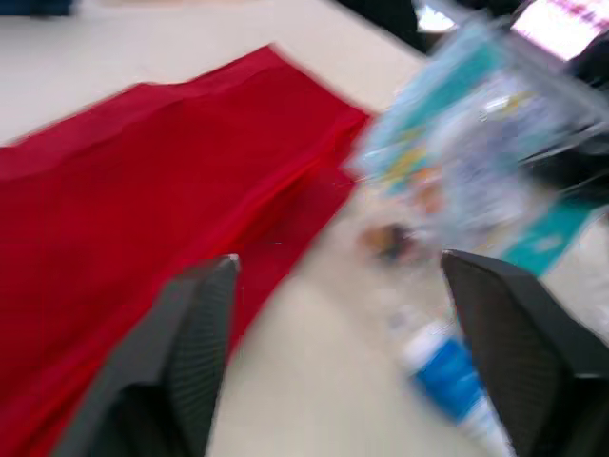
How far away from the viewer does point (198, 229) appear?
0.220 metres

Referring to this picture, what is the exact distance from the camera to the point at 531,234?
14.2 cm

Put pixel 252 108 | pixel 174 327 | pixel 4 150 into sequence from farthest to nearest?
pixel 252 108 → pixel 4 150 → pixel 174 327

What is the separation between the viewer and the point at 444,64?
4.94 inches

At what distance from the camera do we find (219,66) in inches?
14.89

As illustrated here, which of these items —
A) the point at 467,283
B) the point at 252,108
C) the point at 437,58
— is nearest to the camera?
the point at 467,283

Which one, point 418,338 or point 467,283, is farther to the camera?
point 418,338

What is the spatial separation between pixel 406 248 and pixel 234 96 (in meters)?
0.204

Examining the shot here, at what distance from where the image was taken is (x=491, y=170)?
134 mm

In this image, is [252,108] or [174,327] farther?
[252,108]

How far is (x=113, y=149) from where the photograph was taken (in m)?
0.239

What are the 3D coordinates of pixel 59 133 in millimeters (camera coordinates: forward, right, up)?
(231, -155, 60)

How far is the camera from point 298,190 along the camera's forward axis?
282 millimetres

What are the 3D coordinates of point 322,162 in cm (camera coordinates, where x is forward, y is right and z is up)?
(31.8, 1.4, 5.7)

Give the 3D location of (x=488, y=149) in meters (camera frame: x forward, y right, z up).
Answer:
(0.131, 0.065, 0.028)

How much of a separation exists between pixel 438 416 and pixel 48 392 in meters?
0.191

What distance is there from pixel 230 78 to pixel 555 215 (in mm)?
312

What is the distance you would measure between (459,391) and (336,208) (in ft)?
0.472

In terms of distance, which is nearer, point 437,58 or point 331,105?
point 437,58

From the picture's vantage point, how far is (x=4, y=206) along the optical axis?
0.189m

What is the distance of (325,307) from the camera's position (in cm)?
22.9

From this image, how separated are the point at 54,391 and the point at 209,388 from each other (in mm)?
111
